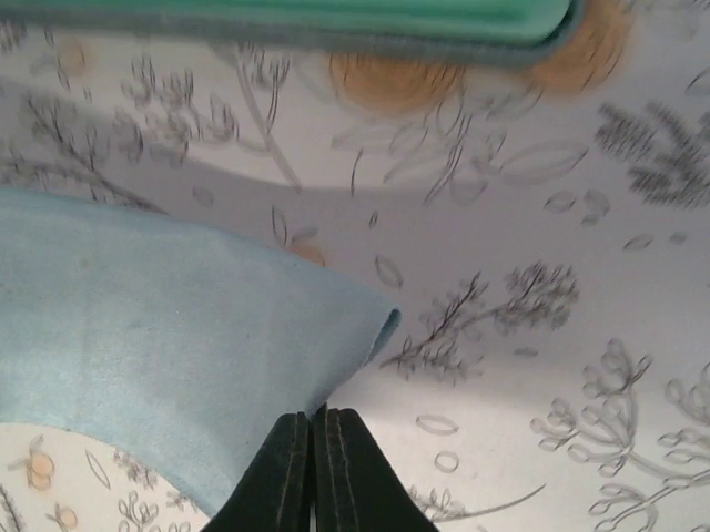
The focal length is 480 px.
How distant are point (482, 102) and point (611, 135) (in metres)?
0.032

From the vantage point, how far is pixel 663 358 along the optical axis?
128 millimetres

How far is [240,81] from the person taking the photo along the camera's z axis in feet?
0.429

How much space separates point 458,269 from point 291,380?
56 millimetres

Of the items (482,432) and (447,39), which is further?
(482,432)

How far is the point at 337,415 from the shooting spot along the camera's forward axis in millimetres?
88

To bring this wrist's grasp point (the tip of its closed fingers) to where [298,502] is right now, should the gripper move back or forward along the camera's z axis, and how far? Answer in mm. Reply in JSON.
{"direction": "back", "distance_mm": 31}

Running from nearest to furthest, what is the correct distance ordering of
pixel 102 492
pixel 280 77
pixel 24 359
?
pixel 24 359, pixel 280 77, pixel 102 492

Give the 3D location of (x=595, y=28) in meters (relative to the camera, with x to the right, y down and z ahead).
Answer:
(0.058, -0.058, 0.121)

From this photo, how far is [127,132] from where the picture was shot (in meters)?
0.136

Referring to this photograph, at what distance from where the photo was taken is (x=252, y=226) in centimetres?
13.5

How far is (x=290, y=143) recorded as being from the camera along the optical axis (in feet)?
0.431

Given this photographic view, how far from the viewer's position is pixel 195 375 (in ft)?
0.351

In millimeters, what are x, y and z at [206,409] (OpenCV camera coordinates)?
(-34, 33, 107)

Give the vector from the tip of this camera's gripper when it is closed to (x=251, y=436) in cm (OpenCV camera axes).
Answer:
(-1.7, 0.3, 1.0)

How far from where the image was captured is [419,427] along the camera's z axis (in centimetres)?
13.7

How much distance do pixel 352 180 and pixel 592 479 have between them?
0.341ft

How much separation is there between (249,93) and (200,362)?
75 millimetres

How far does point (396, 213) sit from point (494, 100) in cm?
3.8

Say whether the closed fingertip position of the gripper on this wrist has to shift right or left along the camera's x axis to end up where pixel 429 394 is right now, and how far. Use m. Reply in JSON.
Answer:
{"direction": "right", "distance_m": 0.027}

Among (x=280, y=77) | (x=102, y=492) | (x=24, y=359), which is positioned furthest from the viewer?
(x=102, y=492)

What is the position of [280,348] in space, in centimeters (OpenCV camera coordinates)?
(-1.6, 1.8, 10.1)

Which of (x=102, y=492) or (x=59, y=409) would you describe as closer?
(x=59, y=409)

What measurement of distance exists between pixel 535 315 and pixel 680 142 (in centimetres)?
5.4

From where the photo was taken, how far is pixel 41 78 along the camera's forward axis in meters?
0.137

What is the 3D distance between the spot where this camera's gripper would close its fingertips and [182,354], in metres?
0.038
